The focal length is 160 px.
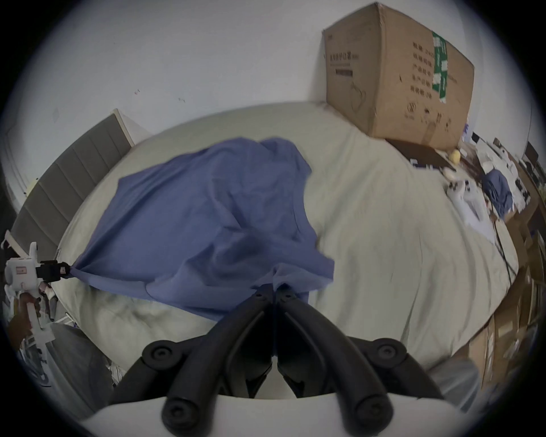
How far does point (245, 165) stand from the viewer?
1.096ft

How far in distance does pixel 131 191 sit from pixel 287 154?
488mm

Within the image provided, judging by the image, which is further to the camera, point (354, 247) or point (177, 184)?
point (177, 184)

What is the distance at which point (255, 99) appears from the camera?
2.712 ft

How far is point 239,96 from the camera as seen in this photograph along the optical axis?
31.66 inches

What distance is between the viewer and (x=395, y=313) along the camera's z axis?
13.8 cm

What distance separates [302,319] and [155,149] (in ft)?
2.911

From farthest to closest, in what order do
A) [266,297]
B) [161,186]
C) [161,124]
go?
1. [161,124]
2. [161,186]
3. [266,297]

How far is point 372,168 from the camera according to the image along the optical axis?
0.312 metres

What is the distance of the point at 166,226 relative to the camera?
0.263 m

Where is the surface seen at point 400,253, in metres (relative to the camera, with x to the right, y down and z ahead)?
(0.187, 0.051, 0.185)

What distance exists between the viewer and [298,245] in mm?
207

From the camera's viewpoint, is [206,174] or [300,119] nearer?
[206,174]

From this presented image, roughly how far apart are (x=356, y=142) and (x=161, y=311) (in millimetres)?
586

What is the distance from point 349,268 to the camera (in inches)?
7.36

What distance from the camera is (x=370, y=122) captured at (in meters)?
0.410

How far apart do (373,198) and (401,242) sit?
0.312 feet

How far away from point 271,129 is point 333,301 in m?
0.534

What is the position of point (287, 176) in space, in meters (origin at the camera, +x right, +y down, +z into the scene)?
(0.028, -0.081, 0.304)

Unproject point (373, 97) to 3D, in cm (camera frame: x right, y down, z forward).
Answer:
(31.4, -38.0, 34.6)

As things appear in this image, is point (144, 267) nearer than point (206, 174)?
Yes

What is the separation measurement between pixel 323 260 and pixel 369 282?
6.8 cm

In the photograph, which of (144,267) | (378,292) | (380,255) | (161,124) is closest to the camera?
(378,292)
